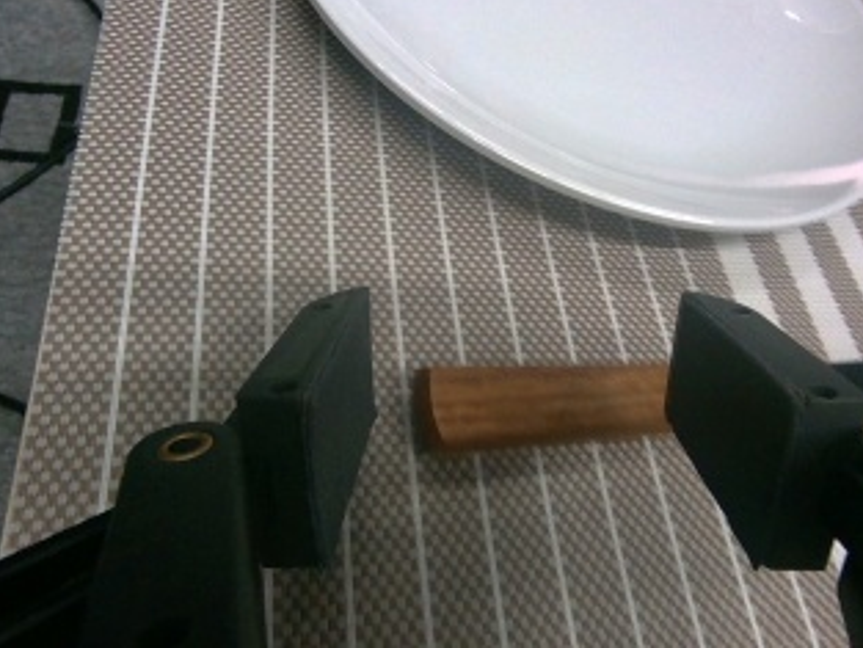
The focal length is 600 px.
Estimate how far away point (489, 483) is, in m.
0.11
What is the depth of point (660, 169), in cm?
15.9
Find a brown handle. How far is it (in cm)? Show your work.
Pixel: (486, 406)
Endpoints: (541, 369), (542, 443)
Apparent size = √((542 - 541)² + (443 - 369)²) = 74 px
Real size ≈ 1.4 cm
Distance = focal length × real size / apparent size = 600 × 1.4 / 74 = 11.4 cm
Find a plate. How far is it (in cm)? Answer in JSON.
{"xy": [690, 103], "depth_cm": 18.7}
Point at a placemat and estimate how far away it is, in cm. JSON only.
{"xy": [271, 188], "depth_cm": 13.2}
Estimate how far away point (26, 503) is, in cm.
9.2
